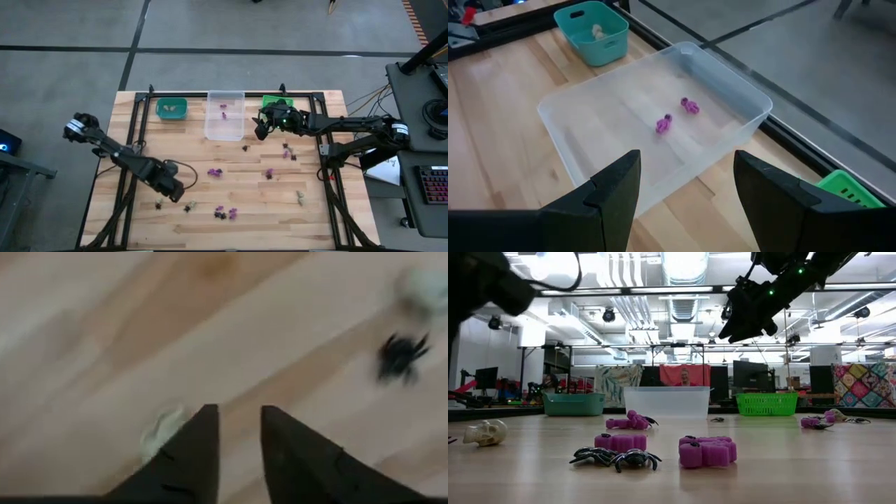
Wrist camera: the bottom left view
(1) am i left of the black spider at (400, 356)
True or false?
Solution: true
(2) Along the tool's pointing axis, how far past the tip is the black spider at (400, 356) (inches)? Number only.
Solution: 3.2
